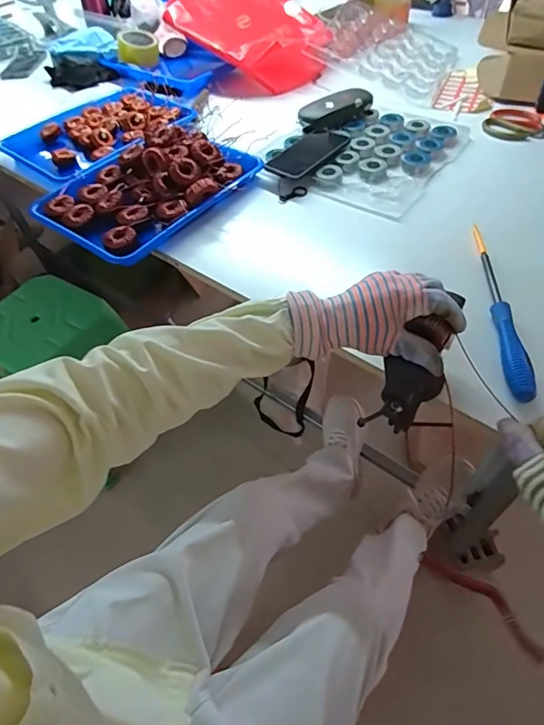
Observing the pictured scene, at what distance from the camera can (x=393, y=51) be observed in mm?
994

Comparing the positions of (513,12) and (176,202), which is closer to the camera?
(176,202)

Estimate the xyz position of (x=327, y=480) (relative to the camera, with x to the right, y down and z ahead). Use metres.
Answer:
(0.105, 0.219, 0.846)

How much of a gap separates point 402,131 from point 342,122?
116 millimetres

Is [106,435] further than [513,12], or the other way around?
[513,12]

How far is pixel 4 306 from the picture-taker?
1.048 metres

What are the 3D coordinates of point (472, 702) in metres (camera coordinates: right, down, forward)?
(0.395, 0.664, 0.894)

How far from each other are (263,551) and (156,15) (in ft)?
4.377

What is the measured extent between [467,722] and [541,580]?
1.030ft

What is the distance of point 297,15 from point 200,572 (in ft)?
3.930

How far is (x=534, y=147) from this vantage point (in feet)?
2.544

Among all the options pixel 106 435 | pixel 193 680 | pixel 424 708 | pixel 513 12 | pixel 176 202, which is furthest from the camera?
pixel 424 708

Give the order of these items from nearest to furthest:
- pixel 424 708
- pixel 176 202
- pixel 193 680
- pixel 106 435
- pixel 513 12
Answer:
pixel 106 435
pixel 193 680
pixel 176 202
pixel 513 12
pixel 424 708

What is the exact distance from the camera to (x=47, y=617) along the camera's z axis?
1.911 feet

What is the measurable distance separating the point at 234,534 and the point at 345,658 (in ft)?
0.623

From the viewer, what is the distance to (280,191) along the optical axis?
2.475 ft

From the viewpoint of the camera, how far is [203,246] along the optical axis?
701mm

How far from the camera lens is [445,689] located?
3.101 feet

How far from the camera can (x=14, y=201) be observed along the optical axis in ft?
4.695

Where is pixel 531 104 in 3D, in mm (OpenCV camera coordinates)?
(506, -503, 847)

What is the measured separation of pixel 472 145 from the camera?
79.4cm

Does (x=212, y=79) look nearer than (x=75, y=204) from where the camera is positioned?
No

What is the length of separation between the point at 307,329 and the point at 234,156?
50.8cm
